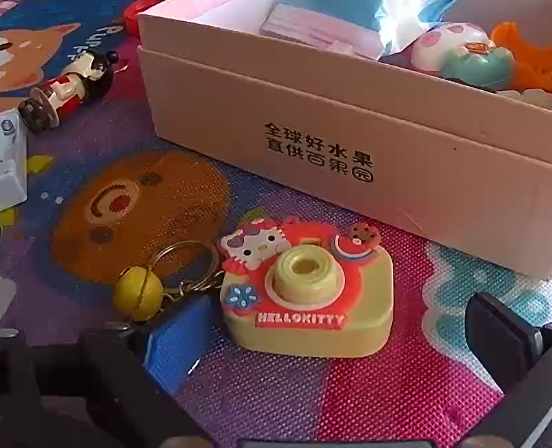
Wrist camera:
1. Looking at this photo, what's the depth of the spot at <262, 412>?
5.9 inches
2. what depth is the bell at
Answer "null" if you can't see it.
6.7 inches
3. Locate the pink box and estimate the distance from the camera (inches). Answer "null" if you can't see it.
<372, 154>, 7.0 inches
